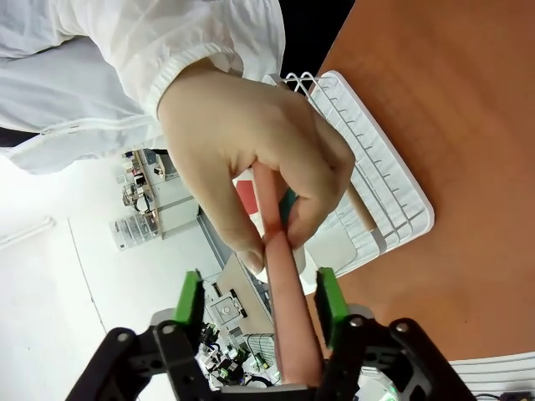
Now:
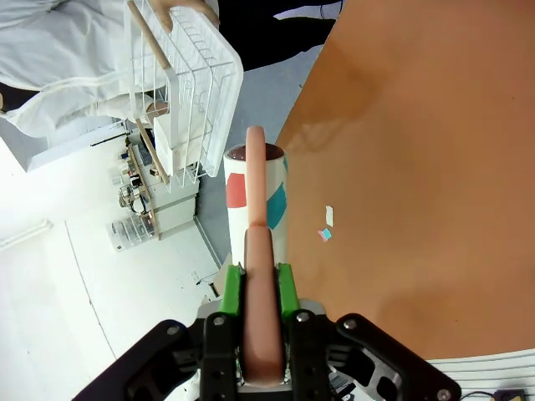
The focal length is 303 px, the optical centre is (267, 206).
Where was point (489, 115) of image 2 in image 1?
[502, 112]
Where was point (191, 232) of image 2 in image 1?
[195, 232]
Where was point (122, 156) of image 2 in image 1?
[126, 154]
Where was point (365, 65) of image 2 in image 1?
[377, 61]
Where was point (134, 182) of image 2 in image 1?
[138, 181]
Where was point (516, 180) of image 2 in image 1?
[528, 178]
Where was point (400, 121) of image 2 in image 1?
[412, 118]
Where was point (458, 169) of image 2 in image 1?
[471, 167]
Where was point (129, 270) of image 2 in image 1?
[131, 268]
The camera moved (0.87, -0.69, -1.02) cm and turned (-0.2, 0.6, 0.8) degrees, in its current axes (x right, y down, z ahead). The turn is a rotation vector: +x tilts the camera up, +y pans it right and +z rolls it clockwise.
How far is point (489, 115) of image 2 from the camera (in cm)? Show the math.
Same point in image 1: (502, 112)
Lens distortion: too large to triangulate
Depth ≈ 28.3 cm
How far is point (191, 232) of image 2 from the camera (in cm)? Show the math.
Same point in image 1: (195, 232)
Lens distortion: small
With the camera's turn undone = (195, 232) rotated by (0.2, -0.6, -0.8) degrees = (192, 232)
Shift in x = 192 - 191 = 1 px, too small to triangulate
Depth ≈ 543.6 cm
